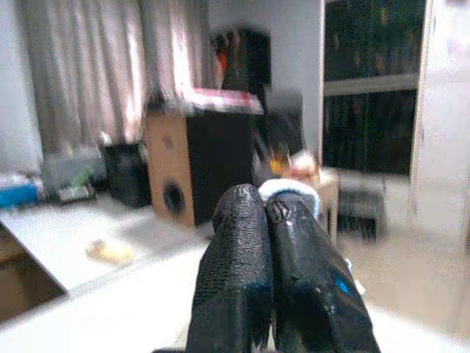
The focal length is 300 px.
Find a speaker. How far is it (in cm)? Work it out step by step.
Location: (200, 150)
Edges: (194, 226), (201, 109)
Apparent span = sqrt((201 - 194)**2 + (226 - 109)**2) = 117 px
Physical span ~ 33.3 cm
Distance from the camera = focal length * physical span / apparent span = 300 * 33.3 / 117 = 85.4 cm
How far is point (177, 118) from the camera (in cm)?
82.4
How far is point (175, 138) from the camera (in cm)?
84.5
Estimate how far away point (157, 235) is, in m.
0.880
